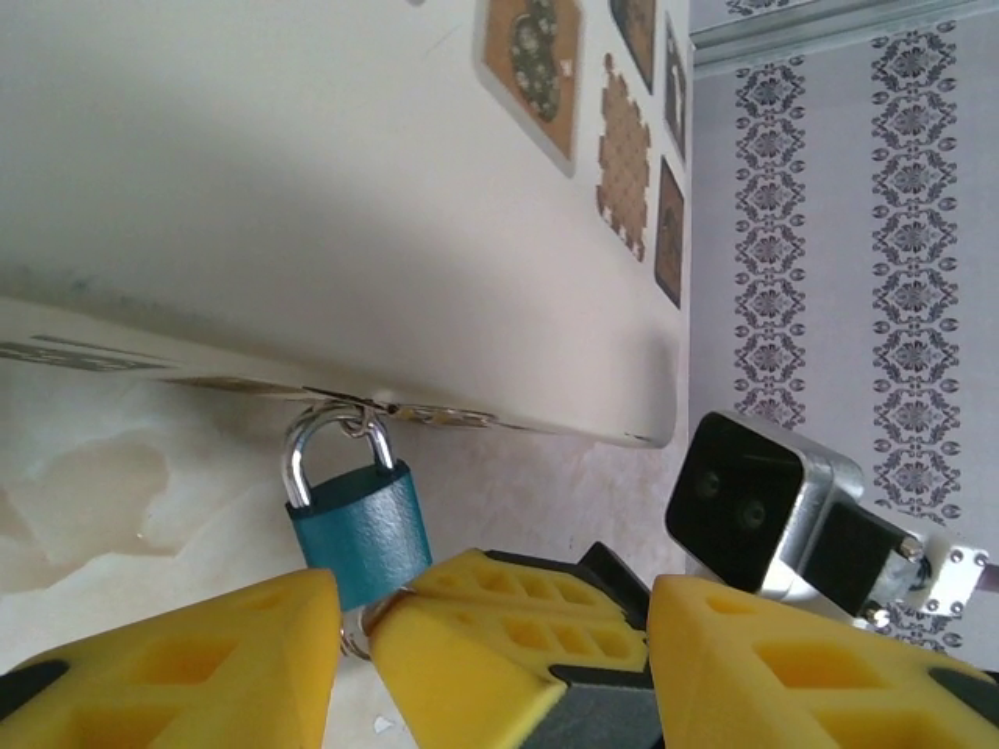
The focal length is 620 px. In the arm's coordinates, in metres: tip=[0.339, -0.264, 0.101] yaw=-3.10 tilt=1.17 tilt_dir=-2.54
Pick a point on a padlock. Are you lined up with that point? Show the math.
Padlock: at (359, 521)
Going straight down, the gripper lands at: (143, 545)
Offset right in the image: about 0.010 m
Offset up in the image: about 0.008 m
Image right, in the arm's axes = (cos(yaw), sin(yaw)) = (cos(-3.10), sin(-3.10)) = (-0.999, -0.042)
Image up, in the arm's axes = (-sin(yaw), cos(yaw)) = (0.042, -0.999)
Move = offset right * image right + offset up * image up = 0.010 * (-0.999, -0.042) + 0.008 * (0.042, -0.999) = (-0.010, -0.008) m
Goal = tip + move = (0.339, -0.264) + (-0.010, -0.008) = (0.329, -0.272) m
Distance to move = sqrt((-0.010)^2 + (-0.008)^2) = 0.013 m
Lined up (within 0.02 m)? 0.013 < 0.02, so yes
